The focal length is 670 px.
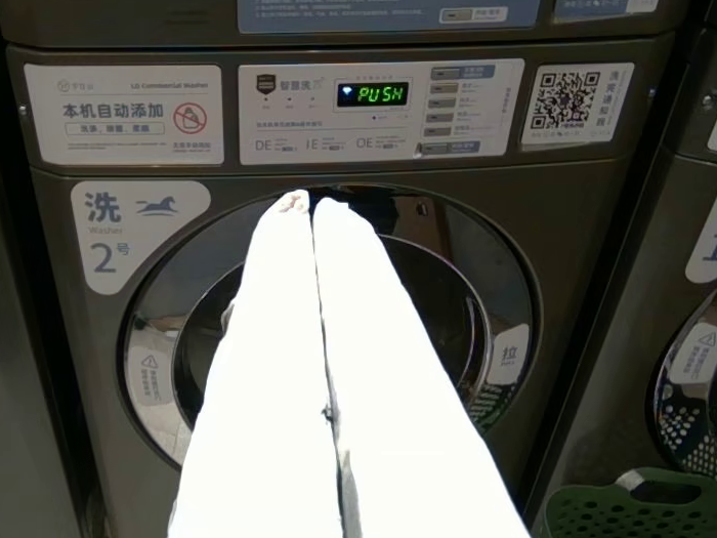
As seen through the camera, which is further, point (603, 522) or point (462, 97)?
point (603, 522)

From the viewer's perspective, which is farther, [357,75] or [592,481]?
[592,481]

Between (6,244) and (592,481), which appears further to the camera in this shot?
(592,481)

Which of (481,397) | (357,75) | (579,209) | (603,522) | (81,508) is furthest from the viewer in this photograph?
(603,522)

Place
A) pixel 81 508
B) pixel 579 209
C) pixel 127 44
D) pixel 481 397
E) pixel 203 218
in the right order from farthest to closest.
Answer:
pixel 81 508, pixel 481 397, pixel 579 209, pixel 203 218, pixel 127 44

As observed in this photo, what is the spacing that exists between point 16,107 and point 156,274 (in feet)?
0.768

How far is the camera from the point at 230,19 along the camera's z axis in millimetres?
597

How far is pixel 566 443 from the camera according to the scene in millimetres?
1086

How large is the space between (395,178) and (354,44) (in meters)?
0.155

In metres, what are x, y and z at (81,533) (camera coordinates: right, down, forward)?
(-0.462, 0.444, 1.070)

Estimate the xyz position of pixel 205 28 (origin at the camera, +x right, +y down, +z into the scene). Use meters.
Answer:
(-0.139, -0.219, 0.597)

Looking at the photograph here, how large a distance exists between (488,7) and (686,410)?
0.655 metres

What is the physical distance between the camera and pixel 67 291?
0.758 metres

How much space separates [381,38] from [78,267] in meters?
0.411

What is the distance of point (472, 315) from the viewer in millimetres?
884

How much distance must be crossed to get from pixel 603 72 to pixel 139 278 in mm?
534

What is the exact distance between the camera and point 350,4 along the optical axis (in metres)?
0.611

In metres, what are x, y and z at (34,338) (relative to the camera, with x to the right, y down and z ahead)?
(-0.420, 0.091, 0.823)

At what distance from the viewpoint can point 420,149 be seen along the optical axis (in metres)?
0.714

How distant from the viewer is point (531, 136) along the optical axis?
0.738m

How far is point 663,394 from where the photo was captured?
0.987 metres

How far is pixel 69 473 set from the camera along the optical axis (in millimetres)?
993

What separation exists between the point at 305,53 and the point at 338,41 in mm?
32
